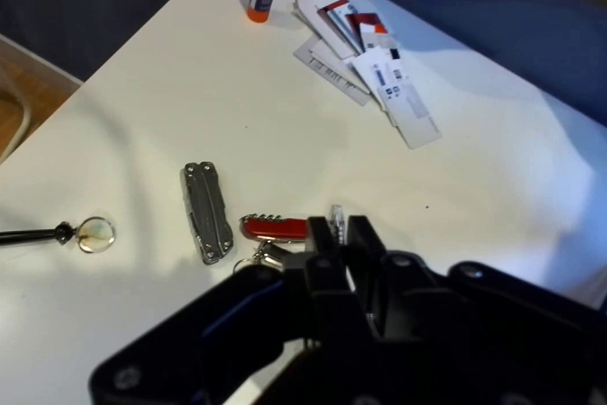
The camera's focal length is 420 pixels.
the metal multi-tool located at column 211, row 233 len: 3.8 inches
the metal multi-tool located at column 211, row 233 depth value: 14.9 inches
width (the metal multi-tool located at column 211, row 233): 1.3 inches
camera depth of the red pocket knife located at column 262, row 228: 15.5 inches
